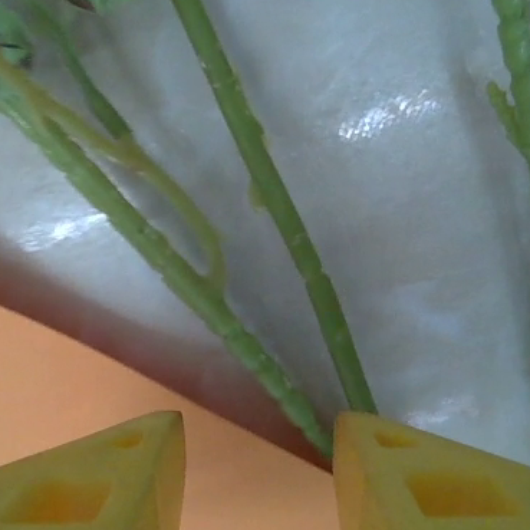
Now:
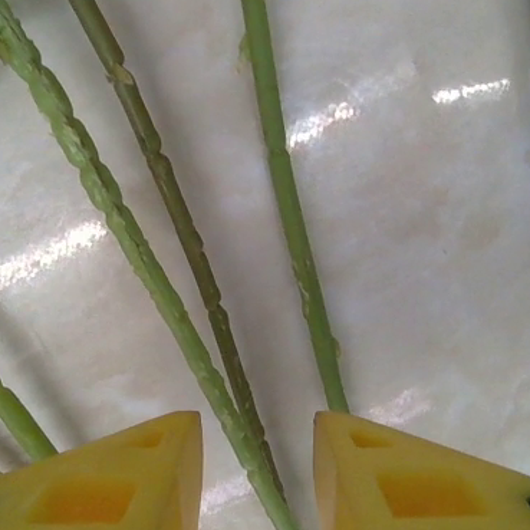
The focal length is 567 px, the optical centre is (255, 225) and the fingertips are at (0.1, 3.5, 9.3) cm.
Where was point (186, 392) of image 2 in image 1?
[491, 311]
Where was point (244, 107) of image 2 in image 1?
out of view
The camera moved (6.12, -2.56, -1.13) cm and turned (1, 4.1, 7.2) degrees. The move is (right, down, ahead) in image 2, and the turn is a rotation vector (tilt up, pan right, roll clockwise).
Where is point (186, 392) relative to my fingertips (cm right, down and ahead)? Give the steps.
Same point in image 1: (491, 311)
Lens distortion: small
Without the rotation = (491, 311) rotated by (-1, -4.1, -7.2) degrees = (454, 292)
Disparity in x = 454 - 186 = 268 px
Pixels from centre = 454 - 255 = 199 px
Depth = (focal length * move right - pixels from centre * move ahead) / disparity = (567 * 6.12 - 199 * (-1.13)) / 268 = (3470.04 - (-224.87)) / 268 = 3694.91 / 268 = 13.8 cm
Right of the camera = (x - centre x) * depth / focal length = (186 - 255) * 13.8 / 567 = -1.7 cm
Down from the camera = (y - centre y) * depth / focal length = (392 - 225) * 13.8 / 567 = 4.1 cm
From the fingertips = (right, down, depth) - fingertips = (-1.7, 4.1, 13.8) - (0.1, 3.5, 9.3) = (-1.8, 0.6, 4.5) cm
Would closing now pinch that exact spot? no
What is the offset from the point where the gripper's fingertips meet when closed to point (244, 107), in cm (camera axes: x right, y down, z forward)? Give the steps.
Same point in image 1: out of view, so can't triangulate
Depth by eye ≈ 12.2 cm
Right of the camera = (x - centre x) * depth / focal length = (244 - 255) * 12.2 / 567 = -0.2 cm
Down from the camera = (y - centre y) * depth / focal length = (107 - 225) * 12.2 / 567 = -2.5 cm
From the fingertips = (right, down, depth) - fingertips = (-0.2, -2.5, 12.2) - (0.1, 3.5, 9.3) = (-0.3, -6.0, 2.9) cm
Would closing now pinch that exact spot? no
